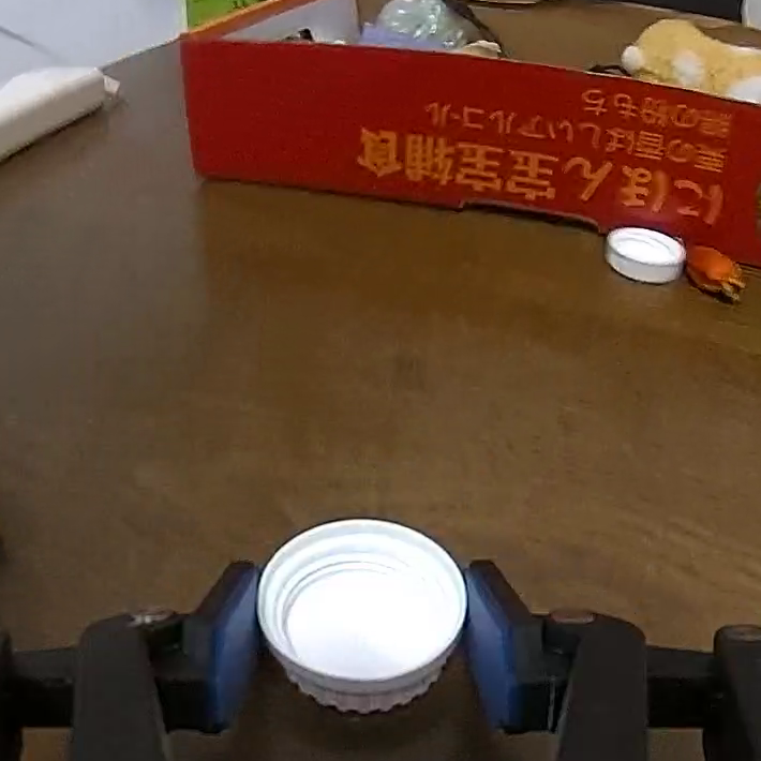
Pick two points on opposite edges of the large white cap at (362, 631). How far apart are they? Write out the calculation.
True size: about 3.3 cm
Edges: (362, 519), (362, 713)
Size in the image = 713 - 519 = 194 px
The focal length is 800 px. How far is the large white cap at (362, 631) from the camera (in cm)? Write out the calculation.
Distance = focal length * true size / size in the image = 800 * 3.3 / 194 = 13.6 cm
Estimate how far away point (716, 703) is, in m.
0.08
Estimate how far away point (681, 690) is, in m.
0.09
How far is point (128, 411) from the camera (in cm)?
22.6
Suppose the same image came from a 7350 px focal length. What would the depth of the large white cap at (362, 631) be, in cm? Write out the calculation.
Distance = focal length * true size / size in the image = 7350 * 3.3 / 194 = 125.0 cm
